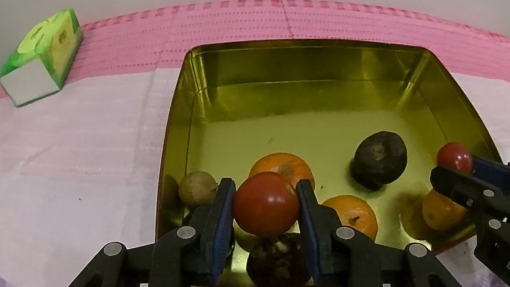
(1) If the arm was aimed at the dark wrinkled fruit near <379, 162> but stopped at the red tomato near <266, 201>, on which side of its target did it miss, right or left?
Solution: left
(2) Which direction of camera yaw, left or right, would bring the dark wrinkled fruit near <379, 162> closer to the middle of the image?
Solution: right
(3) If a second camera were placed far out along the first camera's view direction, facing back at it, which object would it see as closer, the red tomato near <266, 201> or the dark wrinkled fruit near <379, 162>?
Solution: the dark wrinkled fruit
